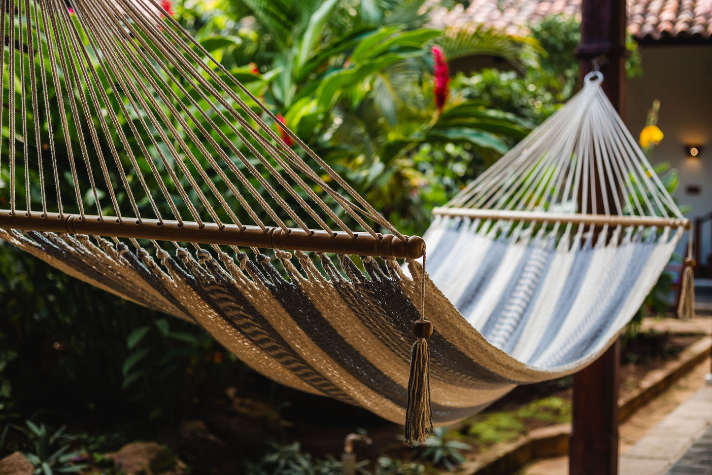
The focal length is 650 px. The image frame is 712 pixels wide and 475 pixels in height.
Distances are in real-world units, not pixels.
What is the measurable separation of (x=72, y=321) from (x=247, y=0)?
5.39 feet

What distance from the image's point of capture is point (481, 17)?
18.0ft

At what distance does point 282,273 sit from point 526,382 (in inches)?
40.2

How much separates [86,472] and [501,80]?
2.85 metres

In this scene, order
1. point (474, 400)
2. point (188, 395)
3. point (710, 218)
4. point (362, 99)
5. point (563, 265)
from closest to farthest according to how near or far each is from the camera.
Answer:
point (474, 400) → point (563, 265) → point (188, 395) → point (362, 99) → point (710, 218)

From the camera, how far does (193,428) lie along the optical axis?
199 cm

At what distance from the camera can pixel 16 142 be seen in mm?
1703

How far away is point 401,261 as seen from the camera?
1.77 m

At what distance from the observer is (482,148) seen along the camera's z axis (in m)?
2.50

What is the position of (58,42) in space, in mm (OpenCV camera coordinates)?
(-433, -283, 943)

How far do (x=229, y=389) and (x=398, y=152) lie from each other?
42.3 inches

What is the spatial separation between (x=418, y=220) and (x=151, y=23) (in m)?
2.50

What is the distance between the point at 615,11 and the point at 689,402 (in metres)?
1.96

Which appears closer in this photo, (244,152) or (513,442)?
(244,152)

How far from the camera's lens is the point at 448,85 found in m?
2.57

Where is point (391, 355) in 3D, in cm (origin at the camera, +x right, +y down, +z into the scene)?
(5, 18, 96)

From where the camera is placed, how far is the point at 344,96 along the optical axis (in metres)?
3.05

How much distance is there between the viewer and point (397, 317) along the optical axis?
86cm

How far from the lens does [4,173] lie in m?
1.65

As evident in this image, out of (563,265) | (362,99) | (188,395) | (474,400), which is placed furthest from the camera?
(362,99)

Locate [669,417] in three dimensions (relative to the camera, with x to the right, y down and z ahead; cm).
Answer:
(131, 75, 271)

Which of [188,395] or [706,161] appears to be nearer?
[188,395]
